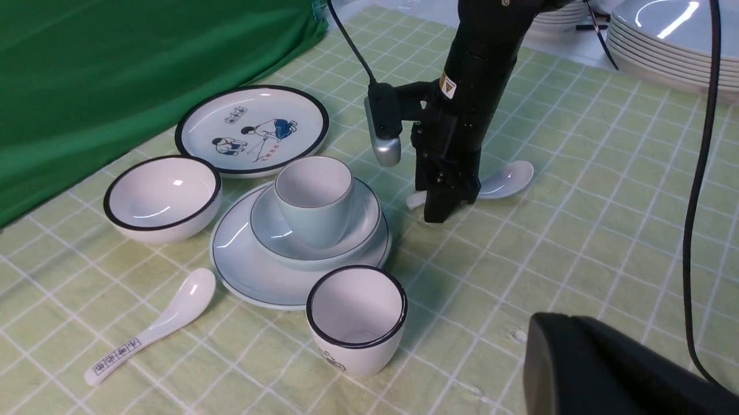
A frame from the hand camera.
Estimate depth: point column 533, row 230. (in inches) ~21.6 inches
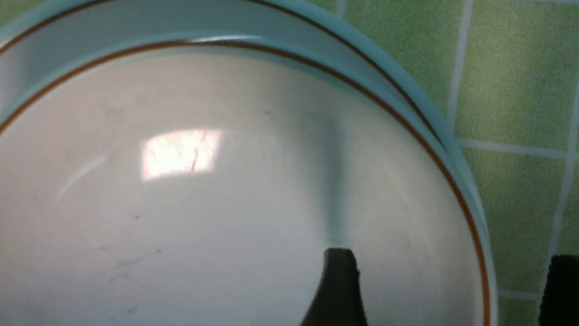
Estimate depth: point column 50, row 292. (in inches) ~5.5 inches
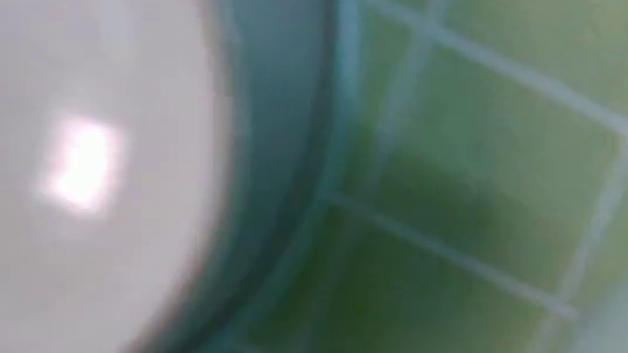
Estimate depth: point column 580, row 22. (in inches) ~8.4 inches
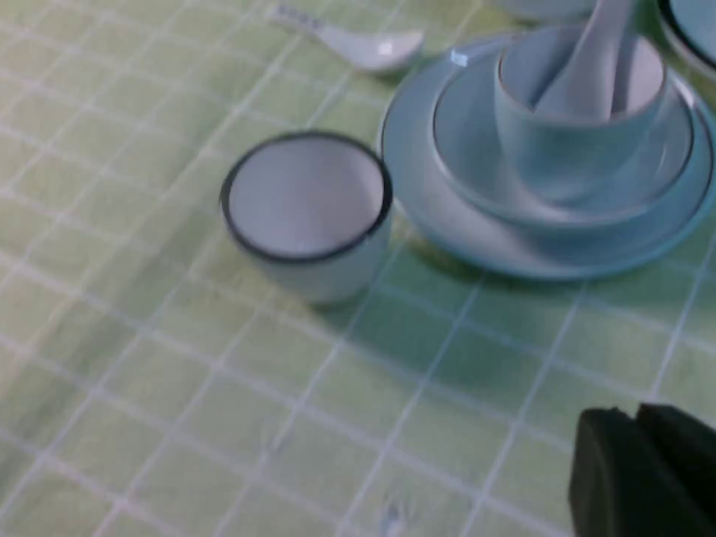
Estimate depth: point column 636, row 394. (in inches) ~12.3 inches
